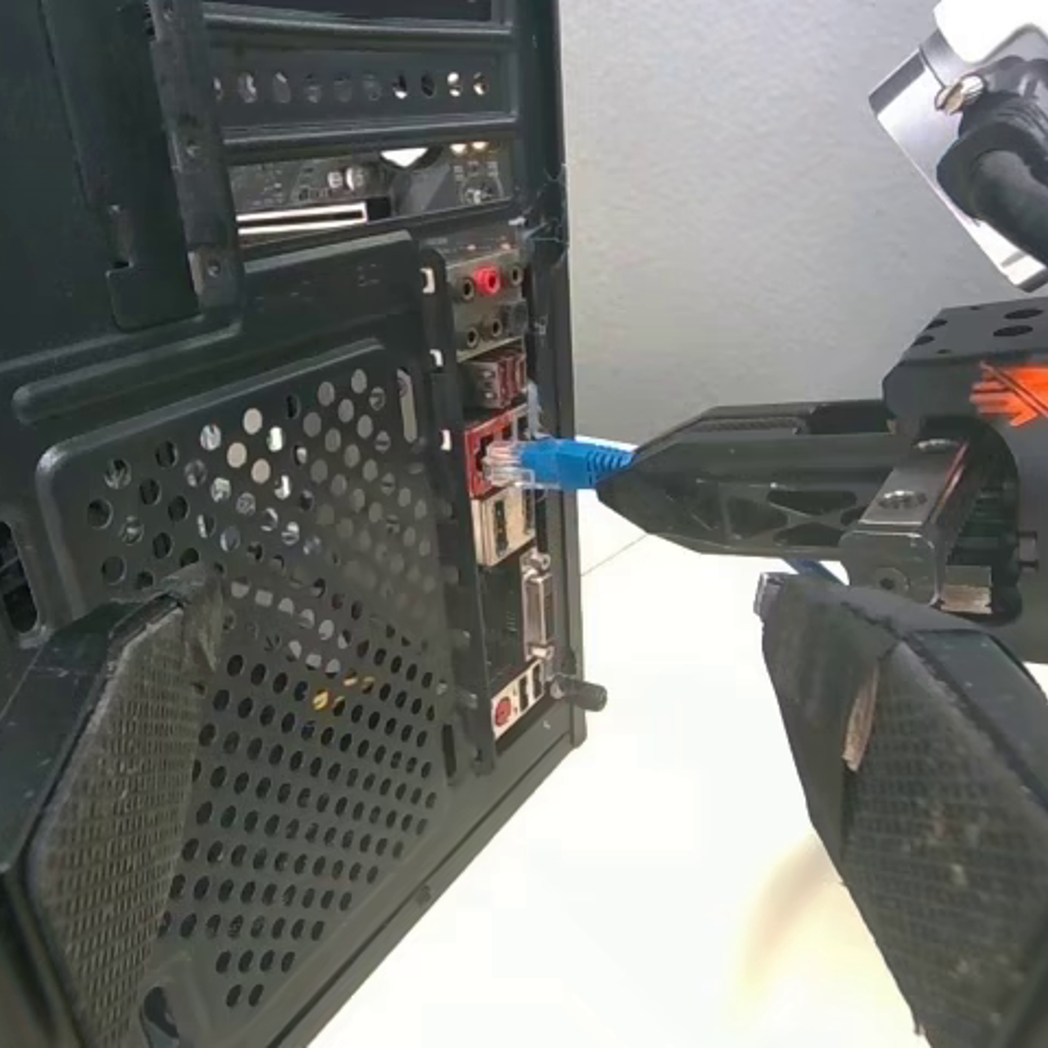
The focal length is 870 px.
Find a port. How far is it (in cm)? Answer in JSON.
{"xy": [501, 514], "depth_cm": 25.1}
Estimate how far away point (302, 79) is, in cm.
17.2
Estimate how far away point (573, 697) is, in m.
0.302
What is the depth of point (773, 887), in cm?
24.8
